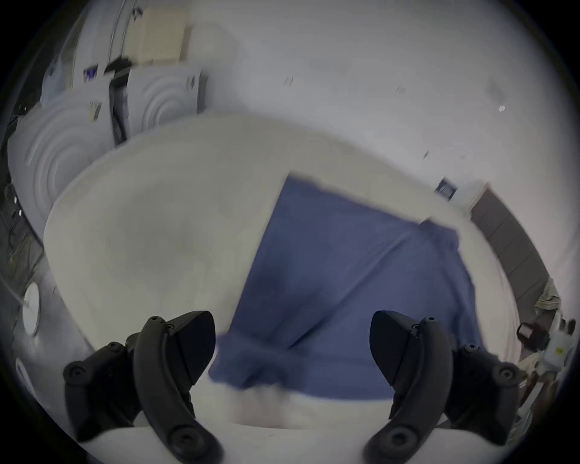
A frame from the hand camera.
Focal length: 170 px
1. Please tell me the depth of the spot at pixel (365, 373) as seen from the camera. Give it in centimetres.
17.8
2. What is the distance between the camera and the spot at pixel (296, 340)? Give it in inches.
7.8
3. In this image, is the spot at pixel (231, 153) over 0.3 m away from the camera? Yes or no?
Yes.
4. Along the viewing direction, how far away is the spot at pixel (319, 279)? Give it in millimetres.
269
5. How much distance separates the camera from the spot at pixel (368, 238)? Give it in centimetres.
36.4
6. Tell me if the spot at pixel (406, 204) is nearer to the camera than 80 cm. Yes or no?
Yes.
